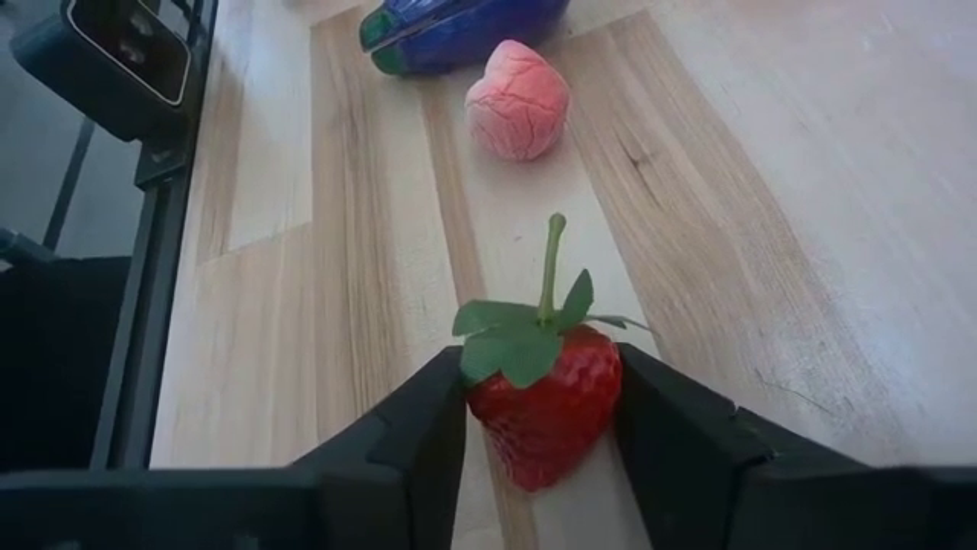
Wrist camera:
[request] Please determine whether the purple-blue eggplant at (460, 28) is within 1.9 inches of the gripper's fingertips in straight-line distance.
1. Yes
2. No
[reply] 2. No
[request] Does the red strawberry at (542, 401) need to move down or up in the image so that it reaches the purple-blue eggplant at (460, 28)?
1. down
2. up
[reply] 2. up
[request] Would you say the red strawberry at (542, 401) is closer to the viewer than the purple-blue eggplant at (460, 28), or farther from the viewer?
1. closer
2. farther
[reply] 1. closer
